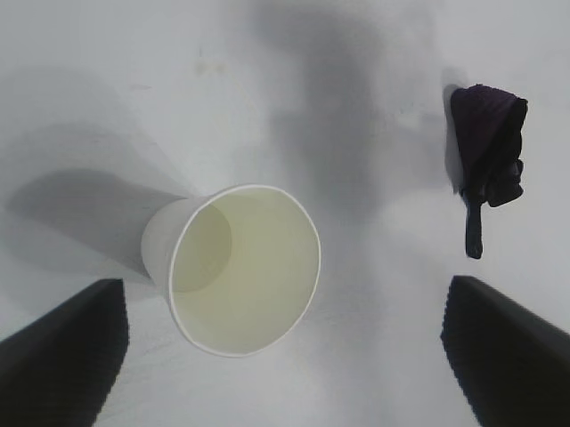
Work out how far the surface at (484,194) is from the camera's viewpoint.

approx. 363mm

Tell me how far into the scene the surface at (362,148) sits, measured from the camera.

approx. 307mm

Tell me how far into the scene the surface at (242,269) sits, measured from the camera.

approx. 240mm

